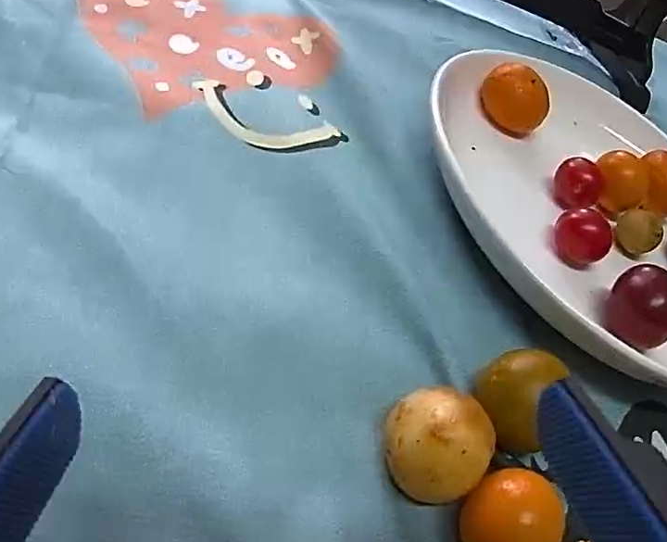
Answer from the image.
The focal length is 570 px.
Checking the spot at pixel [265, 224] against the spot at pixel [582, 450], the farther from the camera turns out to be the spot at pixel [265, 224].
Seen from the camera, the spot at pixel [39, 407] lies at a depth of 9.6 cm.
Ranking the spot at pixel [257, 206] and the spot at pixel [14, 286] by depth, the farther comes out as the spot at pixel [257, 206].
